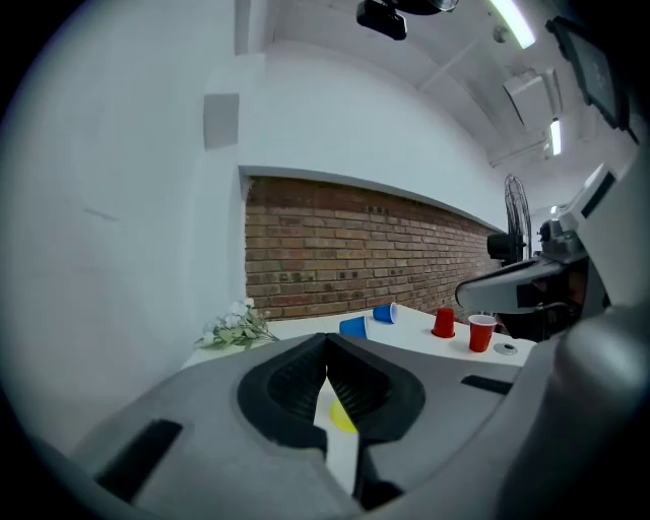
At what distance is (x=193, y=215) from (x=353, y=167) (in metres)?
0.775

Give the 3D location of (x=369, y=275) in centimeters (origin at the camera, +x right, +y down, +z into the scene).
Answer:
(27.2, 10.1, 90.5)

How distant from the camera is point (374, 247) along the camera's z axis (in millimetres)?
927

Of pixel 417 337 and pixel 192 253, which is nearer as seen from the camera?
pixel 417 337

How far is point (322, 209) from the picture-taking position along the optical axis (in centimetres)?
83.4

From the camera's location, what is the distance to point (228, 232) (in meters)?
0.513

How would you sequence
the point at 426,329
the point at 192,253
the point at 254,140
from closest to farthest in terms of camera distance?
1. the point at 426,329
2. the point at 192,253
3. the point at 254,140

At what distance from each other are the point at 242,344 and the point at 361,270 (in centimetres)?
71.3

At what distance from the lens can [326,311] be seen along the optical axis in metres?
0.812

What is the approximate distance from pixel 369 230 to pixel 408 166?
0.546 m

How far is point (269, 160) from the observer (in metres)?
0.605

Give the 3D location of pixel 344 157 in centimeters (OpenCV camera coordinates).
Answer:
(10.9, -53.7, 72.3)

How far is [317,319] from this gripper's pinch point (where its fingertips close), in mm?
485

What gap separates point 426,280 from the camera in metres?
1.074

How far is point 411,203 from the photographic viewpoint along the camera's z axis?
3.477ft

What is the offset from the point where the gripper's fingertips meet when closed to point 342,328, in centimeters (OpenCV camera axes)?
(4.4, 14.0, 29.5)

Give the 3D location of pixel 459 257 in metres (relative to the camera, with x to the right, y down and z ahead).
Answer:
(1.379, -0.018, 1.270)

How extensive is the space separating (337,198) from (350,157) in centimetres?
23.9

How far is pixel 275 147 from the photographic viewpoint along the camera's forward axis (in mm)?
612

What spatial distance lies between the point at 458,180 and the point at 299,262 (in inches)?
65.97

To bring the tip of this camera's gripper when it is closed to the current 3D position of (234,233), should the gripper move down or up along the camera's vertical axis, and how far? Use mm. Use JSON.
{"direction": "up", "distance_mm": 162}

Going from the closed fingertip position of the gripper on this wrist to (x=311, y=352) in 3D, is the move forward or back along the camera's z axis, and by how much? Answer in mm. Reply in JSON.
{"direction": "back", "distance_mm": 26}

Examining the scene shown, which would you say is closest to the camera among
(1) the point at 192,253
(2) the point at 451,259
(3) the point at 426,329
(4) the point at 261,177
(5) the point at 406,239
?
(3) the point at 426,329

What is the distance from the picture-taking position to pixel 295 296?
2.508 feet

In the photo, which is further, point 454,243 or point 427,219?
point 454,243

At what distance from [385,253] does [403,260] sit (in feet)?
0.568

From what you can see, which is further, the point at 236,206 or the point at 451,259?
the point at 451,259
